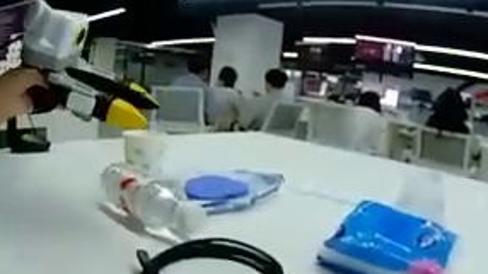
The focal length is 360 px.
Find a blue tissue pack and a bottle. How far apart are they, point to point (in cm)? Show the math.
Blue tissue pack: at (393, 251), depth ≈ 32.7 cm
Bottle: at (135, 194), depth ≈ 39.9 cm
Gap in the image plane ≈ 27.4 cm
Depth gap = 39.9 - 32.7 = 7.2 cm
Straight-line distance = √(gap in the image plane² + depth gap²) = √(27.4² + 7.2²) = 28.3 cm
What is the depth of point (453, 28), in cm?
434.5
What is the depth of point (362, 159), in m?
1.120
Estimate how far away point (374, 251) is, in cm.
33.5
